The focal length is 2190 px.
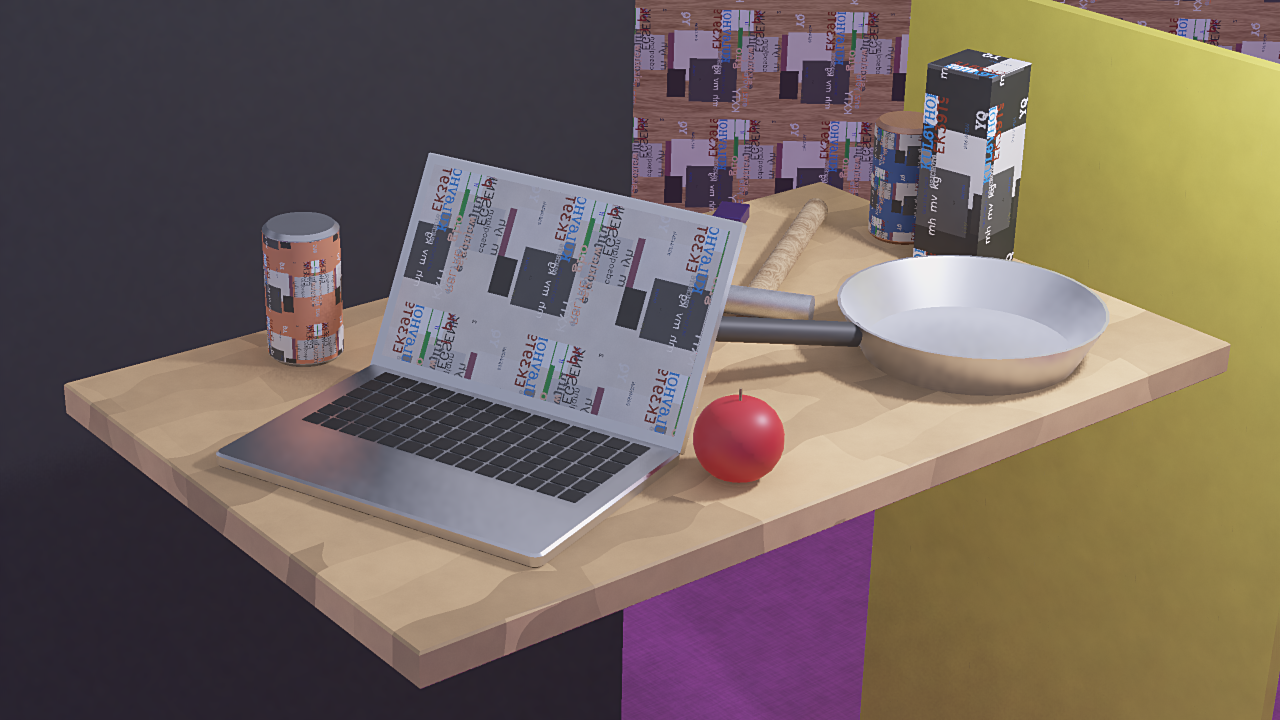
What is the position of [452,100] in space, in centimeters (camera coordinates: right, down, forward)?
(-20.9, -29.0, 244.1)

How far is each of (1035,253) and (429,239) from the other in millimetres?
757

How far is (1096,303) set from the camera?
1.96m

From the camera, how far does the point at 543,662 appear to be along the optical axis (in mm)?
2834

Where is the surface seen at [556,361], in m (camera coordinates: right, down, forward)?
(-0.069, 0.001, 1.795)

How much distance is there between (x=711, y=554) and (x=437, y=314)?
1.202 feet

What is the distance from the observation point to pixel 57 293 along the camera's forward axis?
2207mm

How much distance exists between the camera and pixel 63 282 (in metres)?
2.21

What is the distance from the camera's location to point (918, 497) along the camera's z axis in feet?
8.43

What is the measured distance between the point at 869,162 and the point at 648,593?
128.89 inches

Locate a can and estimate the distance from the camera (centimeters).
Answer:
(303, 288), 186.2 centimeters

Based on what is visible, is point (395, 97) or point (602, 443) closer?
point (602, 443)

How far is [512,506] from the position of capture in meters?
1.64

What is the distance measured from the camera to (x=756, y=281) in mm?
2031

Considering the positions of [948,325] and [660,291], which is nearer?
[660,291]

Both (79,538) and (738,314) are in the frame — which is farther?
(79,538)

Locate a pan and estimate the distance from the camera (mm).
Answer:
(952, 323), 2004 mm

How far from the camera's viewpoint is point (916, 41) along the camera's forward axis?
2.39 m

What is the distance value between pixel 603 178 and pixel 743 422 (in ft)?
3.25
